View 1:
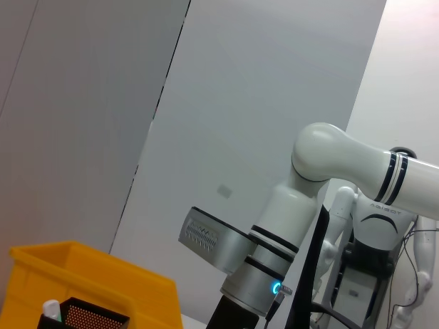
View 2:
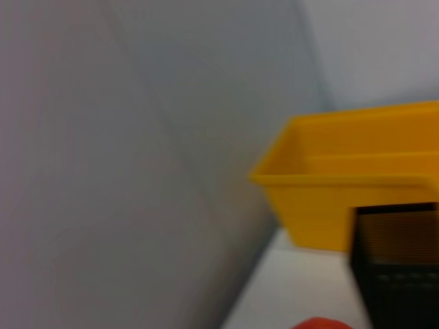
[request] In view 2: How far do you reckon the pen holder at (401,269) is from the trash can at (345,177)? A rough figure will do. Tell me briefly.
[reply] Close to 5 in.
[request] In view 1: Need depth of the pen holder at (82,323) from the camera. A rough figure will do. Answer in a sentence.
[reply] Its depth is about 19 in.
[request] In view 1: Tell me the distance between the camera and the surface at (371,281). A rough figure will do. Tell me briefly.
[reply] Looks like 94 in.
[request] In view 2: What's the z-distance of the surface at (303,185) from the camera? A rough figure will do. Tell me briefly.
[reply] 18 in, roughly.
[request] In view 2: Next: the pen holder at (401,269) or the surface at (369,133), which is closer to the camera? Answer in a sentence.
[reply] The nearer one is the pen holder at (401,269).
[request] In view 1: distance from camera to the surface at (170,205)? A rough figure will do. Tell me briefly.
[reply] Depth: 36 in.
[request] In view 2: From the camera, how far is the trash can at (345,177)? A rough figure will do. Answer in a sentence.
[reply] The camera is 16 in from the trash can at (345,177).
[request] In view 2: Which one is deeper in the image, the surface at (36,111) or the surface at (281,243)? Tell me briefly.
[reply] the surface at (281,243)
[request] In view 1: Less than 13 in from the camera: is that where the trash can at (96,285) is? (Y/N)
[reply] N
